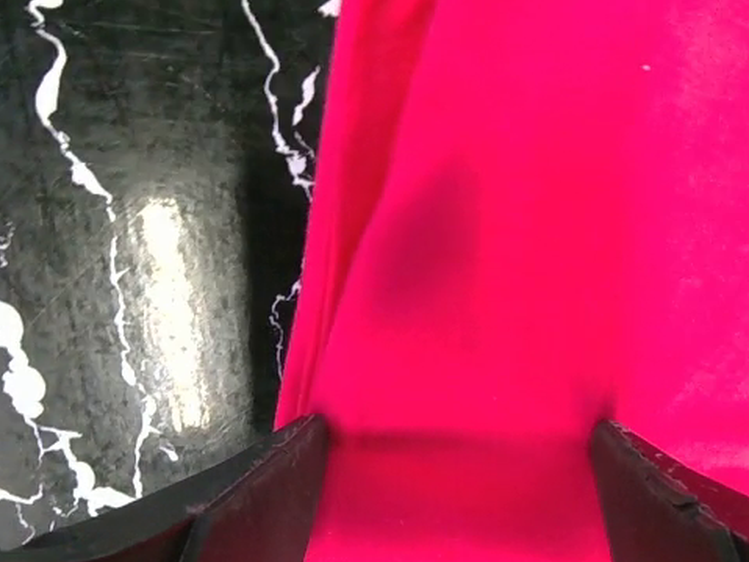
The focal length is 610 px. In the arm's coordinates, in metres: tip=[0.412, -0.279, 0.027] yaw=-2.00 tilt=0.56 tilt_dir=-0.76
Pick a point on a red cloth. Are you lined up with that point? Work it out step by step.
Red cloth: at (652, 202)
Spot straight below the gripper: (454, 435)
Gap right in the image ~ 0.043 m
Gap up in the image ~ 0.056 m
Image right, in the arm's axes = (cos(yaw), sin(yaw)) = (cos(-2.00), sin(-2.00)) = (-0.416, -0.909)
Image up, in the arm's axes = (-sin(yaw), cos(yaw)) = (0.909, -0.416)
Move = gap right * image right + gap up * image up = 0.043 * (-0.416, -0.909) + 0.056 * (0.909, -0.416) = (0.033, -0.062) m
Target = tip + move = (0.412, -0.279) + (0.033, -0.062) = (0.445, -0.341) m
Distance to move = sqrt(0.033**2 + (-0.062)**2) = 0.070 m
Lined up (within 0.02 m)? 0.070 >= 0.02, so no
